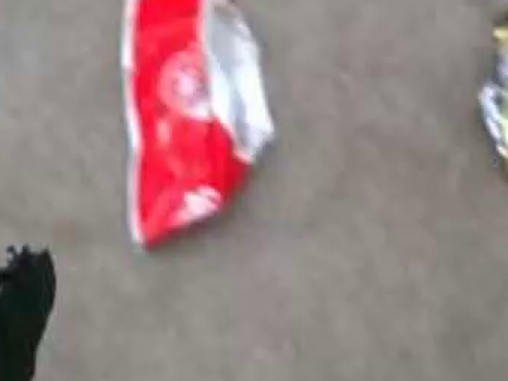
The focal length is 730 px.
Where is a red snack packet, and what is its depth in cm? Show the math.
Position in the image: (188, 107)
Edges: (125, 116), (269, 109)
Size in pixels = sqrt((269 - 125)^2 + (116 - 109)^2) = 144 px
Physical size: about 9.8 cm
Depth = focal length * physical size / size in pixels = 730 * 9.8 / 144 = 49.7 cm
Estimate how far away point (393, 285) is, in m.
0.474
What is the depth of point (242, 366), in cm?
44.5
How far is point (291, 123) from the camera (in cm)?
52.2
